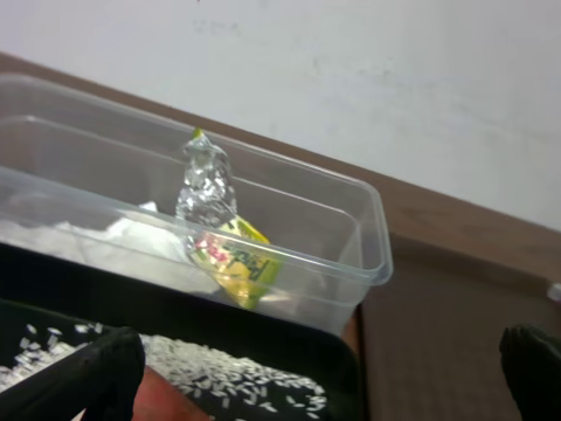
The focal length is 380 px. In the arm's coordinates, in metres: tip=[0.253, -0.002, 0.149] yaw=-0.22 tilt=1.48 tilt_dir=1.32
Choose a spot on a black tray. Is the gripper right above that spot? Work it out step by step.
Black tray: at (15, 287)
Spot straight below the gripper: below the image
Gap right in the image ~ -0.159 m
Gap up in the image ~ 0.119 m
Image right, in the arm's axes = (cos(yaw), sin(yaw)) = (cos(-0.22), sin(-0.22)) = (0.976, -0.218)
Image up, in the arm's axes = (-sin(yaw), cos(yaw)) = (0.218, 0.976)
Move = gap right * image right + gap up * image up = -0.159 * (0.976, -0.218) + 0.119 * (0.218, 0.976) = (-0.129, 0.151) m
Goal = tip + move = (0.253, -0.002) + (-0.129, 0.151) = (0.124, 0.149) m
Distance to move = sqrt((-0.129)**2 + 0.151**2) = 0.199 m
Lined up (within 0.02 m)? 0.199 >= 0.02, so no
